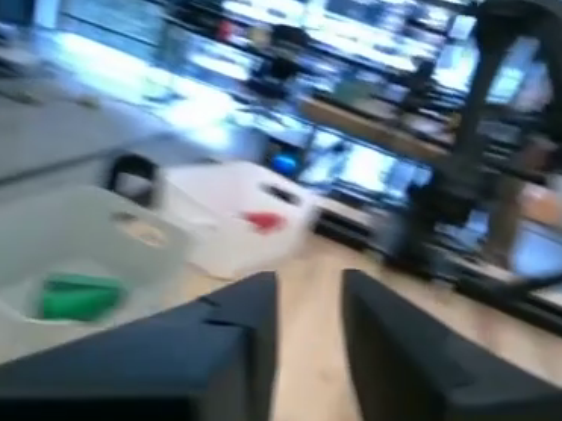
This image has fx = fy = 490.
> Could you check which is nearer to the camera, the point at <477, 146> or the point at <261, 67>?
The point at <477, 146> is closer.
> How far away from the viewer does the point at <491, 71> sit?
I'd estimate 681 mm.
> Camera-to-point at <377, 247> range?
Roughly 751 mm.
